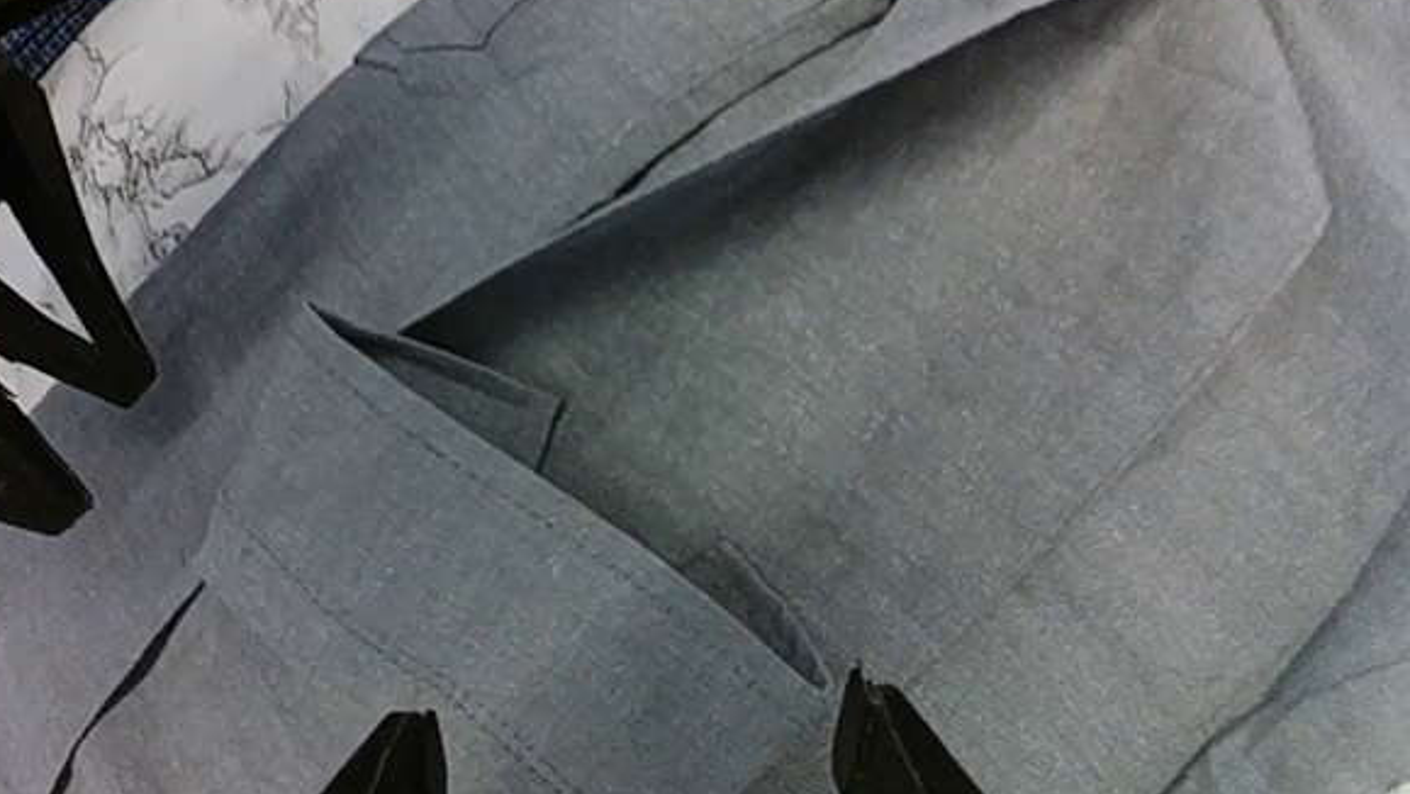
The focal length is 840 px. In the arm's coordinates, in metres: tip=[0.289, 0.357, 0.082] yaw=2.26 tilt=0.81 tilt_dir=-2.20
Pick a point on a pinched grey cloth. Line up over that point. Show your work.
Pinched grey cloth: pixel (860, 247)
Spot straight below the gripper: (688, 706)
Error right in the image ~ 0.038 m
Error up in the image ~ 0.090 m
Image right, in the arm's axes = (cos(yaw), sin(yaw)) = (cos(2.26), sin(2.26)) = (-0.636, 0.772)
Image up, in the arm's axes = (-sin(yaw), cos(yaw)) = (-0.772, -0.636)
Move = error right * image right + error up * image up = 0.038 * (-0.636, 0.772) + 0.090 * (-0.772, -0.636) = (-0.094, -0.028) m
Target = tip + move = (0.289, 0.357) + (-0.094, -0.028) = (0.195, 0.329) m
Length of the move = sqrt((-0.094)**2 + (-0.028)**2) = 0.098 m
Lined up before moving (within 0.02 m)? 0.098 >= 0.02, so no
